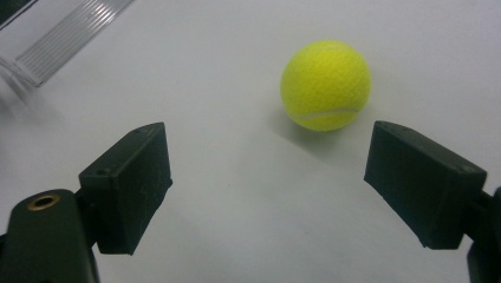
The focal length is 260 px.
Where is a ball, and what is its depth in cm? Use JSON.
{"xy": [325, 84], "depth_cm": 16.6}
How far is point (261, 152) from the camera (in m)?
0.221
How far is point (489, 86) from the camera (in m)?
0.201
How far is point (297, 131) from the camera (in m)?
0.222
